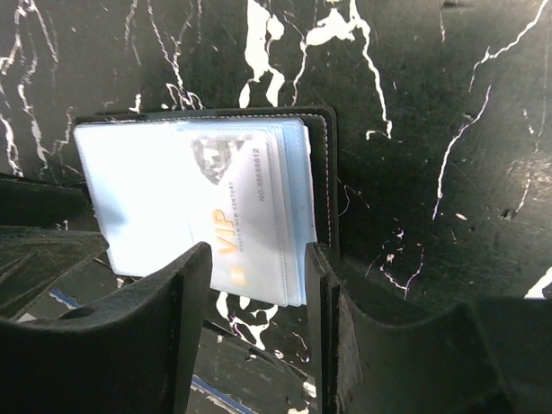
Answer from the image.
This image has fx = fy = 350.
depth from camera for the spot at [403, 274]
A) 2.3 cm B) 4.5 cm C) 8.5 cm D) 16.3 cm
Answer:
D) 16.3 cm
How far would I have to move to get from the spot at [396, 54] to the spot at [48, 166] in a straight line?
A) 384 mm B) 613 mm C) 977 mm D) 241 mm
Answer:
D) 241 mm
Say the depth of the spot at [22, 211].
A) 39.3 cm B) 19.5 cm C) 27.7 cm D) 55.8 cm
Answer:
B) 19.5 cm
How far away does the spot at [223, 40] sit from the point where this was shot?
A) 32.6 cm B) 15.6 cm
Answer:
B) 15.6 cm
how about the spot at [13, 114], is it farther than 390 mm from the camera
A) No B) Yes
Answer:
A) No
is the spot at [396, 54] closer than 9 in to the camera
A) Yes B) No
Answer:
A) Yes
